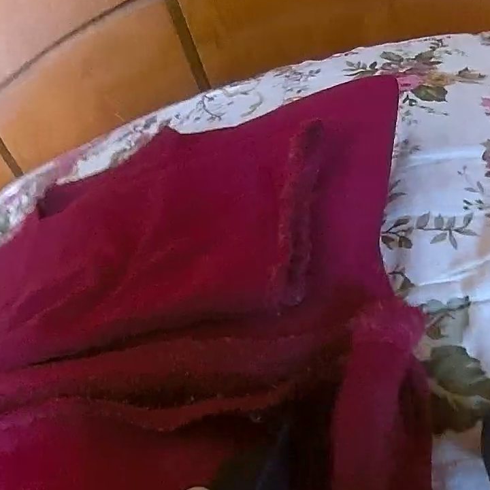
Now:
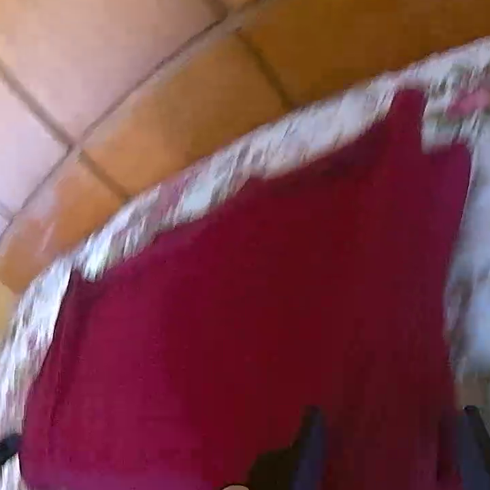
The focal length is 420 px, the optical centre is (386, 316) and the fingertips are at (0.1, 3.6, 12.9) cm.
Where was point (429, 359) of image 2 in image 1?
[374, 293]
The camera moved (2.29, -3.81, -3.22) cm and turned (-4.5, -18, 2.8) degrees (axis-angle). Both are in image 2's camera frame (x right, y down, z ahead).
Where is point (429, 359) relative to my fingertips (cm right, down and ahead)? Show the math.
In image 1: (374, 293)
Lens distortion: small
With the camera's turn undone = (374, 293) rotated by (4.5, 18, -2.8) degrees = (508, 255)
Parallax in y = 255 - 359 = -104 px
Pixels from centre = 255 - 316 = -61 px
Depth = (focal length × move down - pixels from centre × move ahead) / parallax = (420 × (-3.81) - (-61) × (-3.22)) / (-104) = (-1600.2 - 196.42) / (-104) = -1796.62 / (-104) = 17.3 cm
Right of the camera = (x - centre x) × depth / focal length = (429 - 386) × 17.3 / 420 = 1.8 cm
Down from the camera = (y - centre y) × depth / focal length = (359 - 316) × 17.3 / 420 = 1.8 cm
From the fingertips = (right, down, depth) - fingertips = (1.8, 1.8, 17.3) - (0.1, 3.6, 12.9) = (1.7, -1.8, 4.4) cm
Between the fingers? no
